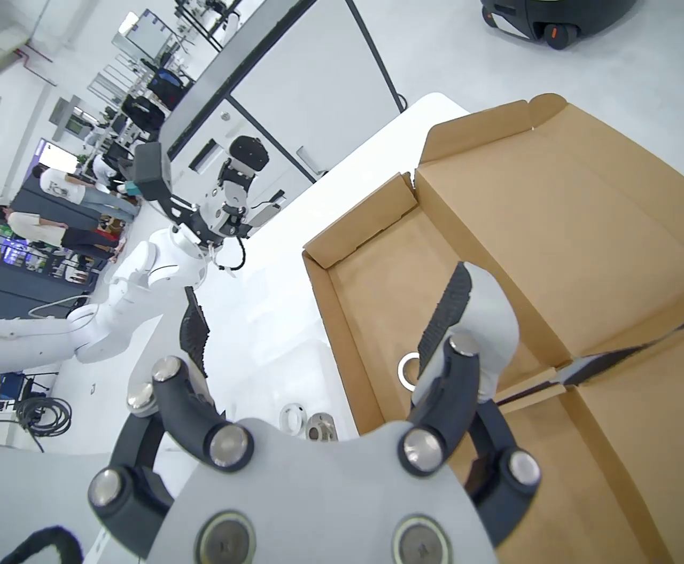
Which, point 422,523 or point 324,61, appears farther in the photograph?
point 324,61

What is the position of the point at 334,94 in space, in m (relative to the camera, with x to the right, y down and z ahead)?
(0.021, -0.488, 0.696)

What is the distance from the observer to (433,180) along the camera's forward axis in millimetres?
360

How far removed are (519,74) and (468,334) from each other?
1.64m

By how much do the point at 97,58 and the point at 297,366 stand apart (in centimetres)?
662.6

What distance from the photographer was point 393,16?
1.87 meters

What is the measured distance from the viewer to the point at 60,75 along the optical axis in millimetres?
4032

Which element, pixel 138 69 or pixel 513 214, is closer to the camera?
pixel 513 214

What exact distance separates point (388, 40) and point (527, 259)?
7.419 ft

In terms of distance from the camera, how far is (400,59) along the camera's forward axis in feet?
5.35

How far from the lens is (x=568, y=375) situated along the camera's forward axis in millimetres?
206

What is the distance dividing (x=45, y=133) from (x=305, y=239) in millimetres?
6488

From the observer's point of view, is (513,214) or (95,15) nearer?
(513,214)

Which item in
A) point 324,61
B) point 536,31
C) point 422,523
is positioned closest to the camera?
point 422,523

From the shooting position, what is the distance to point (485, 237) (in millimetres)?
293

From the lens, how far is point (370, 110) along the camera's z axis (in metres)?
0.75

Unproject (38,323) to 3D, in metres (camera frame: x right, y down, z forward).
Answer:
(-0.527, 0.096, 0.445)

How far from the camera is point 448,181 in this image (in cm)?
35.3

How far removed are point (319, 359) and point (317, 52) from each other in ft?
2.31

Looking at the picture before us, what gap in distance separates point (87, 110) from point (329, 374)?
6.61 meters

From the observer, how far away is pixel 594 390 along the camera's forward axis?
193 mm

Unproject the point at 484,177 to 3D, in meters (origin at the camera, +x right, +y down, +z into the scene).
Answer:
(0.217, -0.130, 0.342)

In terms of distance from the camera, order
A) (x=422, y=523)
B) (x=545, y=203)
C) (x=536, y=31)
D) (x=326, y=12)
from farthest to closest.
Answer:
(x=536, y=31) > (x=326, y=12) > (x=545, y=203) > (x=422, y=523)
